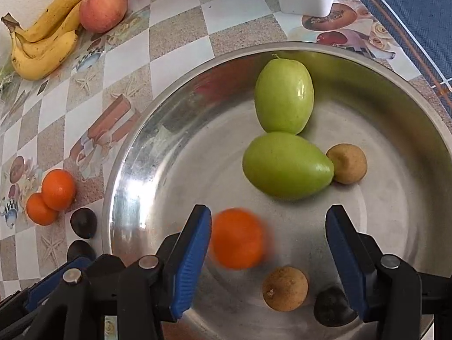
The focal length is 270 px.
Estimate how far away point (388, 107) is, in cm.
15.7
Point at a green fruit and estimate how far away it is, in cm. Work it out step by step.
Position in the image: (283, 165)
Opposite edges: (248, 147), (326, 186)
Apparent span = √((326 - 248)² + (186 - 147)²) = 87 px
Real span ≈ 4.9 cm
Distance from the camera = focal length · real span / apparent span = 270 · 4.9 / 87 = 15.2 cm
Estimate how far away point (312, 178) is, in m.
0.139
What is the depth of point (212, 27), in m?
0.243
